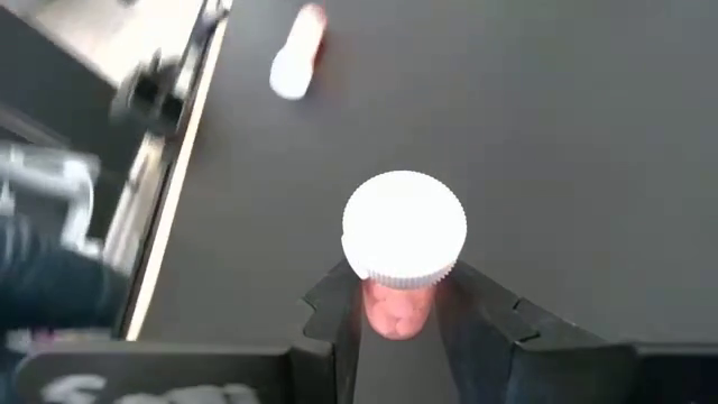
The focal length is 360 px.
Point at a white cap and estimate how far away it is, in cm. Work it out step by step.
Location: (405, 218)
Edge pixels: (343, 229), (466, 229)
Size in pixels = 466 − 343 = 123 px
Physical size ≈ 2.8 cm
Distance from the camera = focal length × physical size ÷ size in pixels = 360 × 2.8 ÷ 123 = 8.2 cm
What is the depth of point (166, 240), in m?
0.25
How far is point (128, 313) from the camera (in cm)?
22.8
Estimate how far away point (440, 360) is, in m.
0.14
